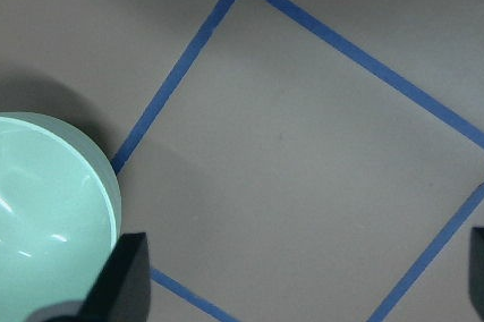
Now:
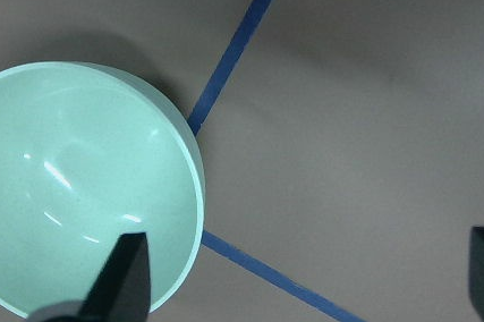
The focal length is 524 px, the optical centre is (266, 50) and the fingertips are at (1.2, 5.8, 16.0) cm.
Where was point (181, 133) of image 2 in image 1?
[101, 175]
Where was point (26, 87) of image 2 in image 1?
out of view
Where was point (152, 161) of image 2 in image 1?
[80, 190]
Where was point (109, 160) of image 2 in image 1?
[44, 188]
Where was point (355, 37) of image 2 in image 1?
[253, 104]
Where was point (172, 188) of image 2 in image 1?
[95, 213]
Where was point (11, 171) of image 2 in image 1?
out of view
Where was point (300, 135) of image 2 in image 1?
[206, 176]
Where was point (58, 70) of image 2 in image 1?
[1, 122]
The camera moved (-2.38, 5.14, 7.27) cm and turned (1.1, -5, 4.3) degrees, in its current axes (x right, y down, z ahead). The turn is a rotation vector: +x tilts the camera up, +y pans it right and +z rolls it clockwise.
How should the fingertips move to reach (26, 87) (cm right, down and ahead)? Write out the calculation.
Same point in image 1: out of view, so can't triangulate
Estimated depth: about 28.5 cm
Right of the camera = (x - centre x) * depth / focal length = (26 - 266) * 28.5 / 524 = -13.1 cm
Down from the camera = (y - centre y) * depth / focal length = (87 - 50) * 28.5 / 524 = 2.0 cm
Offset = (right, down, depth) - fingertips = (-13.1, 2.0, 28.5) - (1.2, 5.8, 16.0) = (-14.3, -3.8, 12.5) cm
Would closing now pinch that exact spot? no
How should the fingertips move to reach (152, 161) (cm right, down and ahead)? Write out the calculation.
Same point in image 1: (80, 190)
Lens distortion: small
Corrected for the turn = (80, 190) rotated by (-1.1, 5, -4.3) degrees = (140, 209)
Disparity in y = 209 - 161 = 48 px
Pixels from centre = 209 - 50 = 159 px
Depth = (focal length * move down - pixels from centre * move ahead) / disparity = (524 * 5.14 - 159 * 7.27) / 48 = (2693.36 - 1155.93) / 48 = 1537.43 / 48 = 32.0 cm
Right of the camera = (x - centre x) * depth / focal length = (152 - 266) * 32.0 / 524 = -7.0 cm
Down from the camera = (y - centre y) * depth / focal length = (161 - 50) * 32.0 / 524 = 6.8 cm
Offset = (right, down, depth) - fingertips = (-7.0, 6.8, 32.0) - (1.2, 5.8, 16.0) = (-8.2, 1.0, 16.0) cm
Would closing now pinch that exact spot? no
